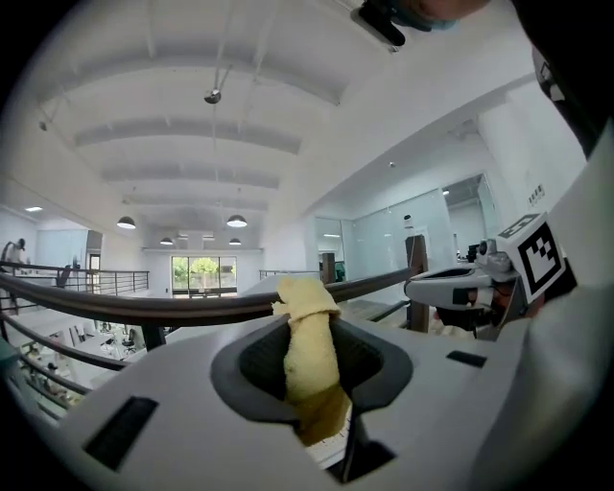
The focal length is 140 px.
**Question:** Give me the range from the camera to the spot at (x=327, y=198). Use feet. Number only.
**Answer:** 7.7

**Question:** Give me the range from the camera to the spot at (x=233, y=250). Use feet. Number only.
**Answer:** 18.4

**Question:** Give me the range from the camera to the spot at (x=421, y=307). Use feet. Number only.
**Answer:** 3.1

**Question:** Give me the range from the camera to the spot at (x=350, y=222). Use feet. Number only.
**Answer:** 13.7

